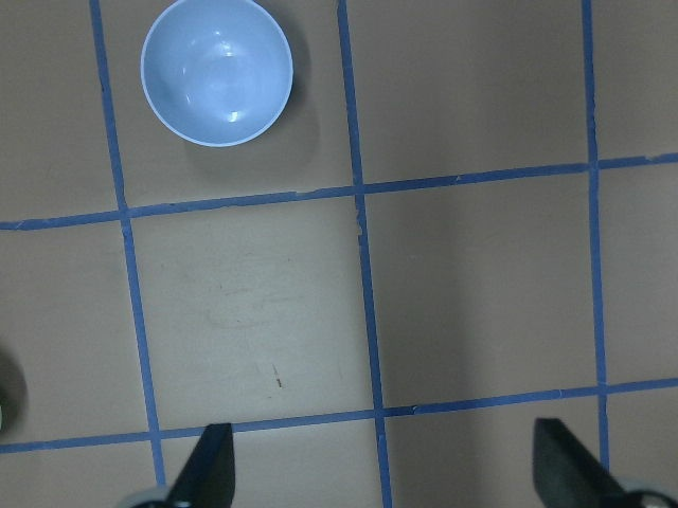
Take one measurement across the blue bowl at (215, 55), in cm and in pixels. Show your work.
True span ≈ 13.5 cm
Opposite edges: (141, 73), (292, 73)
Span in pixels = 292 − 141 = 151 px
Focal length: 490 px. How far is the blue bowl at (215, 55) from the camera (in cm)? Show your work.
Depth = focal length × true span ÷ span in pixels = 490 × 13.5 ÷ 151 = 43.8 cm
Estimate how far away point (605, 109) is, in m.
0.50
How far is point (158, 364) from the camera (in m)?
0.52
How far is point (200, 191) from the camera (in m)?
0.50
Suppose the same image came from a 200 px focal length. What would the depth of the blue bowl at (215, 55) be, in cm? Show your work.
Depth = focal length × true span ÷ span in pixels = 200 × 13.5 ÷ 151 = 17.9 cm
